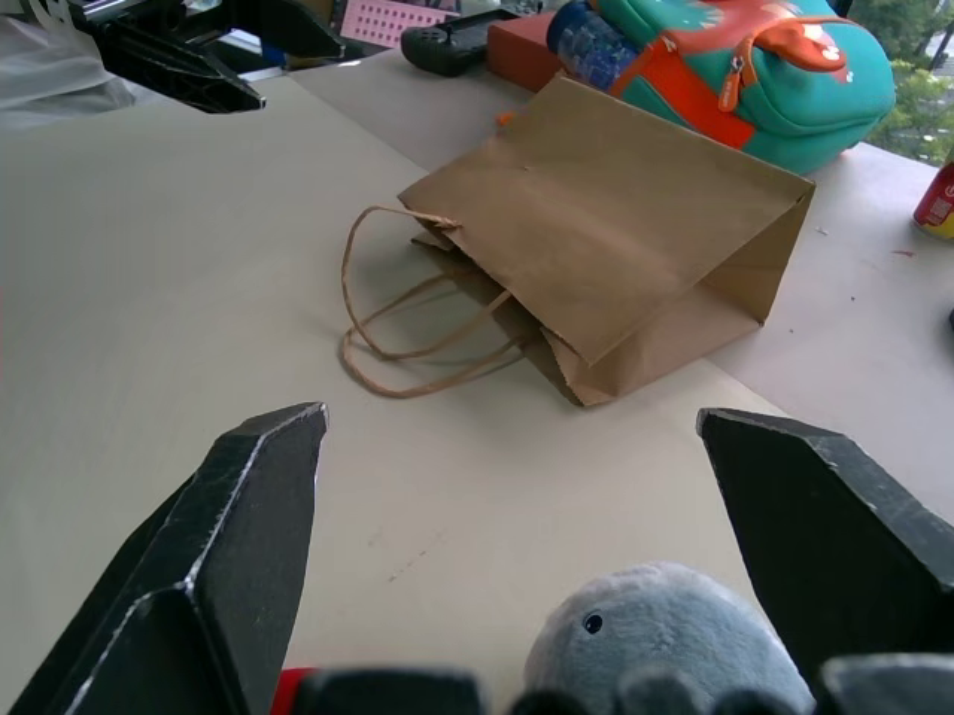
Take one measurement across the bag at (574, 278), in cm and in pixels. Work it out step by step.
Physical size ≈ 22.4 cm
Opposite edges: (405, 206), (724, 343)
Size in pixels = √((724 − 405)² + (343 − 206)²) = 347 px
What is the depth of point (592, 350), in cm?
30.4
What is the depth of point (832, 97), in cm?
45.8
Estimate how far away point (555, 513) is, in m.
0.28
